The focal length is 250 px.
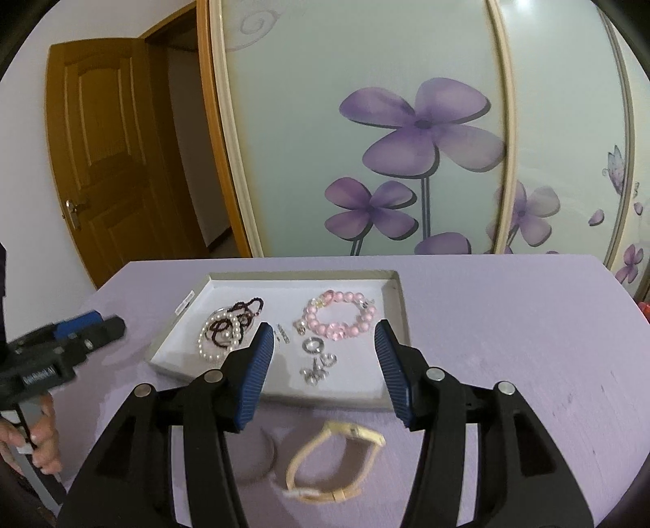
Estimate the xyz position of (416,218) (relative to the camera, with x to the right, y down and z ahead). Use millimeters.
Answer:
(271, -135, 699)

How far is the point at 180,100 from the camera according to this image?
1.478 m

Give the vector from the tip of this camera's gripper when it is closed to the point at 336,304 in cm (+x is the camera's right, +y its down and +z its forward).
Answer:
(1.4, 1.6, 19.1)

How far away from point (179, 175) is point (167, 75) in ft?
2.812

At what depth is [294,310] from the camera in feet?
1.053

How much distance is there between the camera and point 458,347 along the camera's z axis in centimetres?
23.3

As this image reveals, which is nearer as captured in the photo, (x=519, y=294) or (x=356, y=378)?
(x=356, y=378)

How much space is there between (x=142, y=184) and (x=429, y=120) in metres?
1.582

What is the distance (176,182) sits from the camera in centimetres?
155.2

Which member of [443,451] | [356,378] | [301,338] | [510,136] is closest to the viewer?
[443,451]

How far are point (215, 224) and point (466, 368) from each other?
7.932 feet

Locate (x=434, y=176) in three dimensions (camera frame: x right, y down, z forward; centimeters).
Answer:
(30.8, -24.4, 62.2)

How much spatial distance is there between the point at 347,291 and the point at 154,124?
180.2 centimetres

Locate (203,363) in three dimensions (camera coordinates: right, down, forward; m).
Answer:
(-0.142, 0.117, 0.253)

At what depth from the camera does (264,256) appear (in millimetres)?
862

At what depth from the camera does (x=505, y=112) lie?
46.6 cm

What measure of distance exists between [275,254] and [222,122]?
475mm

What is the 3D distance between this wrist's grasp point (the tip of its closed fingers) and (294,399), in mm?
108

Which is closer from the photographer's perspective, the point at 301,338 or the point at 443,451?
the point at 443,451

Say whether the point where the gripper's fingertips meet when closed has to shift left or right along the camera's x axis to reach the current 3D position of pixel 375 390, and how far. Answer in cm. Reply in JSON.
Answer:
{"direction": "right", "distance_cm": 4.7}

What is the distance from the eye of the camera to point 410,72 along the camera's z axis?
478mm

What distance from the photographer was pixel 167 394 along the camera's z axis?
6.8 centimetres

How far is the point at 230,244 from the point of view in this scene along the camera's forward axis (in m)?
2.385

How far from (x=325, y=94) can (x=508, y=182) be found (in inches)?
22.75

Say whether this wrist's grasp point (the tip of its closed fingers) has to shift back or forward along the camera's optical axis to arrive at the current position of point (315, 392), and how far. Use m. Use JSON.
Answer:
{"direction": "forward", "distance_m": 0.087}

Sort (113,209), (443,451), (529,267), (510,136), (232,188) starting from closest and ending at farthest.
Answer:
1. (443,451)
2. (529,267)
3. (510,136)
4. (232,188)
5. (113,209)

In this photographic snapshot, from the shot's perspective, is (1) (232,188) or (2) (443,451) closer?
(2) (443,451)
